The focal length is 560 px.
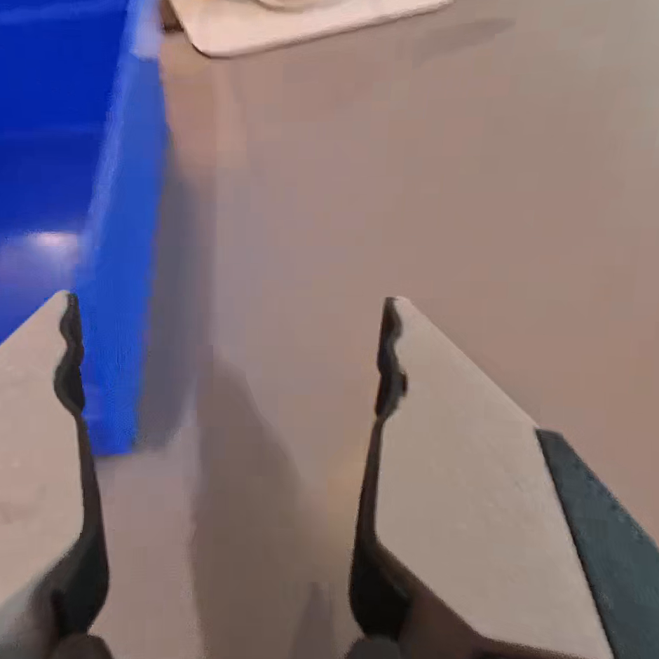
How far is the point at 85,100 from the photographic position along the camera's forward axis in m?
0.374

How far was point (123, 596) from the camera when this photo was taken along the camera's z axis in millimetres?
190

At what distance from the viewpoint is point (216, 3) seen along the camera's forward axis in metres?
0.524

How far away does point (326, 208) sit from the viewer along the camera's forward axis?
0.335 metres

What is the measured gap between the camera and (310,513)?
21.5 cm

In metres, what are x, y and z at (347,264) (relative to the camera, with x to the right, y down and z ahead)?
(0.005, -0.033, 0.304)

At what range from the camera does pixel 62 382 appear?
0.094 metres

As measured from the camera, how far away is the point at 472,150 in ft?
1.218

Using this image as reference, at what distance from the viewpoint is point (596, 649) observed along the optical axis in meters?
0.065

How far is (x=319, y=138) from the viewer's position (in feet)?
1.255

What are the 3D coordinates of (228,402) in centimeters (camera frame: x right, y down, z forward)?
(-4.7, 3.3, 24.6)

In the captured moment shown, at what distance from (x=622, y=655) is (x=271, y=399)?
0.628ft

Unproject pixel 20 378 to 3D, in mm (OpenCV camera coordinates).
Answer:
(-55, 9, 91)

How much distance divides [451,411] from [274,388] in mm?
162
